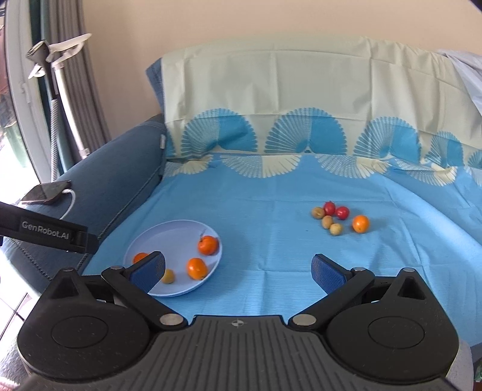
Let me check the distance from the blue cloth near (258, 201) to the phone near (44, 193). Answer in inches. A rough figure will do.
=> 21 in
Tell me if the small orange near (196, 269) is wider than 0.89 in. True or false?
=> true
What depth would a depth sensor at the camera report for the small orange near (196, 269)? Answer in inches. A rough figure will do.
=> 15 in
